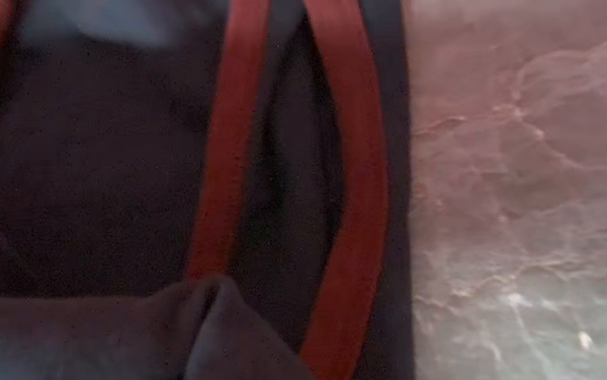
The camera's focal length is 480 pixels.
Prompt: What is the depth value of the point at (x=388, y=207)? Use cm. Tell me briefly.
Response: I'd say 17.3 centimetres.

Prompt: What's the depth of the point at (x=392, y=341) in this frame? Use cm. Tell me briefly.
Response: Roughly 16.8 centimetres.

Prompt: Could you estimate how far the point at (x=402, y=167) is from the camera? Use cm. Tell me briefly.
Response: Estimated at 17.5 centimetres.

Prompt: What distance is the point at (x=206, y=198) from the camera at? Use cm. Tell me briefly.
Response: Its depth is about 18.6 centimetres.

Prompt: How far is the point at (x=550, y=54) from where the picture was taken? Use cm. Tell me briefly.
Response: I'd say 17.0 centimetres.

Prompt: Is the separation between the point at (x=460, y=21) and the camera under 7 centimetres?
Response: No.

